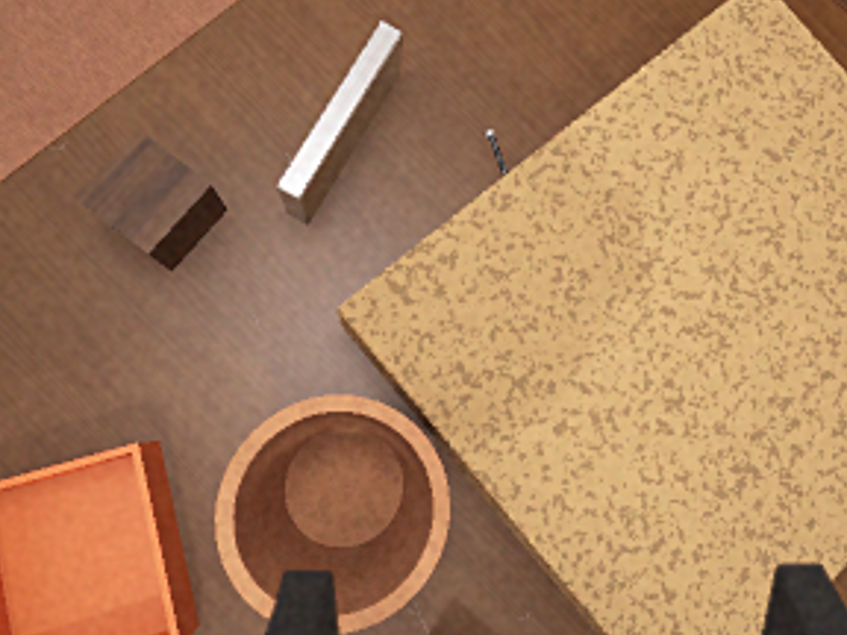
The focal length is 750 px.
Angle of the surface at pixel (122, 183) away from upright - 90 deg
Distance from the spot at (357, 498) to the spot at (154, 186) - 5 inches
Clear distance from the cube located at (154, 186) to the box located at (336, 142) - 1 inch
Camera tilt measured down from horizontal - 81 deg
